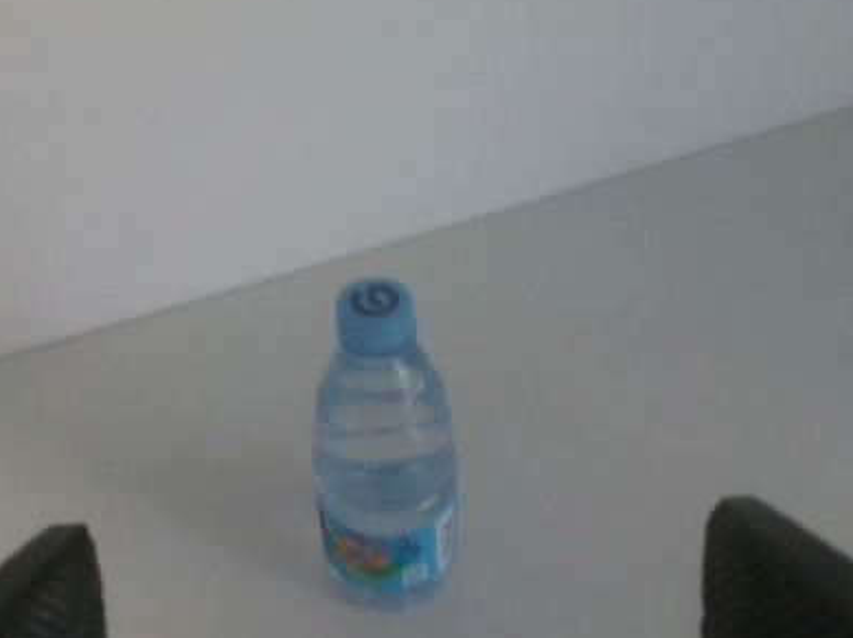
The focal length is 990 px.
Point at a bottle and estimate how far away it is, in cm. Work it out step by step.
Pixel: (384, 437)
Opposite edges: (314, 443), (452, 443)
Apparent span = 452 - 314 = 138 px
True span: about 6.1 cm
Distance from the camera = focal length * true span / apparent span = 990 * 6.1 / 138 = 43.8 cm
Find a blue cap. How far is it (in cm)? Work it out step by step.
Pixel: (373, 301)
Opposite edges: (336, 316), (415, 316)
Apparent span = 415 - 336 = 79 px
True span: about 3.2 cm
Distance from the camera = focal length * true span / apparent span = 990 * 3.2 / 79 = 40.1 cm
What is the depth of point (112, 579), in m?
0.489
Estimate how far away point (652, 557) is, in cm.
48.3
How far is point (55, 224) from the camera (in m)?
0.588
